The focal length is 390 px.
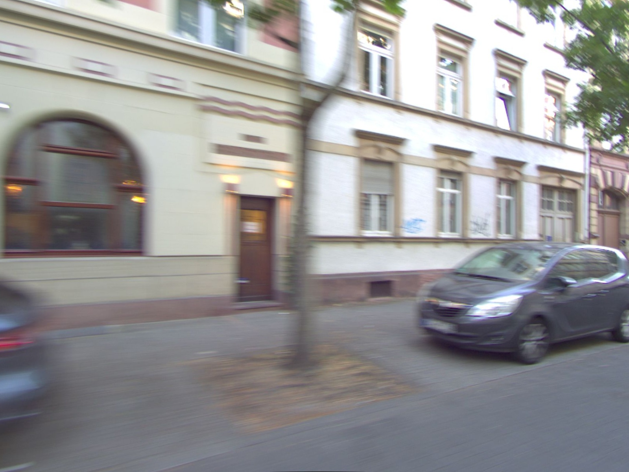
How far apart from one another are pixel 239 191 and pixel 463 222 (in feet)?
22.8

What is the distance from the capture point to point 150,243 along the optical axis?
7.10m

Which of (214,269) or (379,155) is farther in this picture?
(379,155)

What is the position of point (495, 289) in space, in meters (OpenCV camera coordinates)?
(2.38, 0.68, 5.06)

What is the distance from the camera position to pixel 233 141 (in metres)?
7.95

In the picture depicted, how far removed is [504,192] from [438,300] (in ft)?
30.8

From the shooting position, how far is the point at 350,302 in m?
9.08

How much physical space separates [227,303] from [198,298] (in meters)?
0.58

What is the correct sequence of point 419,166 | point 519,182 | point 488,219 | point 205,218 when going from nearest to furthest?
point 205,218
point 419,166
point 488,219
point 519,182

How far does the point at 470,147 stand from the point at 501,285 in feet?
24.7

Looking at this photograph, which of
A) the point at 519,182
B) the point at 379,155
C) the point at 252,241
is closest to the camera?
the point at 252,241

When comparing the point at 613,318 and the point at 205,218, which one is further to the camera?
the point at 205,218

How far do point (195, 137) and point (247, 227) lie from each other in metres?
2.08

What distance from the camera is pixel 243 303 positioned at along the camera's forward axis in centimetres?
813

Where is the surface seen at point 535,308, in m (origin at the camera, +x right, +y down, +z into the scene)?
(2.96, 0.94, 5.14)

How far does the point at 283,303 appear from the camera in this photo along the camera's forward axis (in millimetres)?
8388

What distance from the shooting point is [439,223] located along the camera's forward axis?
1183cm

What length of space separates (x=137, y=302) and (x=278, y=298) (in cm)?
281

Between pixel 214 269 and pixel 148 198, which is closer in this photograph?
pixel 148 198

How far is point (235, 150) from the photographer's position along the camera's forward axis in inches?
313

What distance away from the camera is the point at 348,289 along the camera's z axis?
926 cm

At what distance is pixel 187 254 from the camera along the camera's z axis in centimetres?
743

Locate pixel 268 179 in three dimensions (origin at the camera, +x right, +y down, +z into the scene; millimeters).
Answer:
(-978, -1165, 8290)
